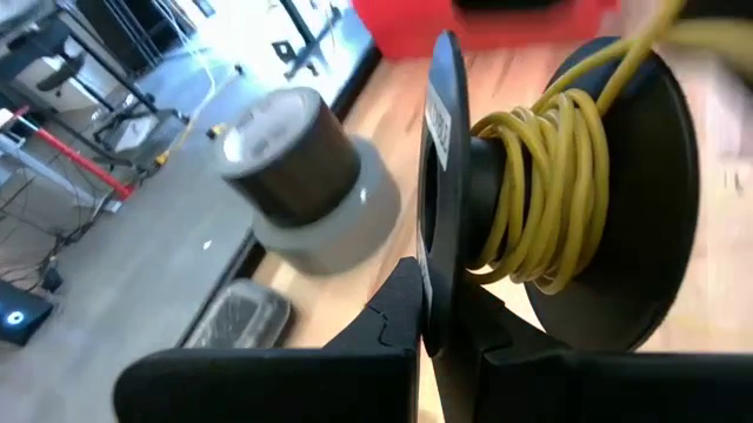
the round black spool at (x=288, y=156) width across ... 0.096 m
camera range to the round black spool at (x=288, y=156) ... 0.279 m
